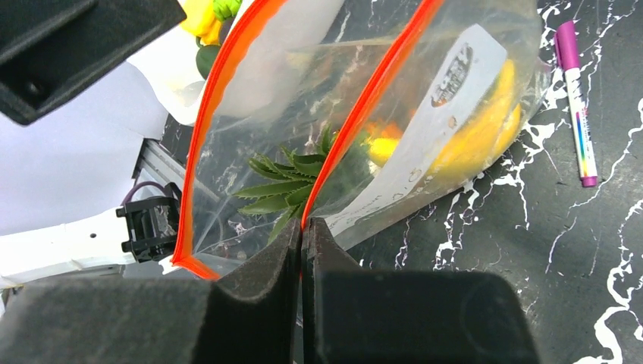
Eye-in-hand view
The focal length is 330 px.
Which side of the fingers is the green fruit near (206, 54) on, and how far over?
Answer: Roughly 16.0 cm left.
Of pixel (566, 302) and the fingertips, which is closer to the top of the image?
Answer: The fingertips are nearer the top of the image than pixel (566, 302).
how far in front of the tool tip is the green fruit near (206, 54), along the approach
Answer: Close to 39.2 cm.
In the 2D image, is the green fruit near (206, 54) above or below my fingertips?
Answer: In the 2D image, the green fruit near (206, 54) is above the fingertips.
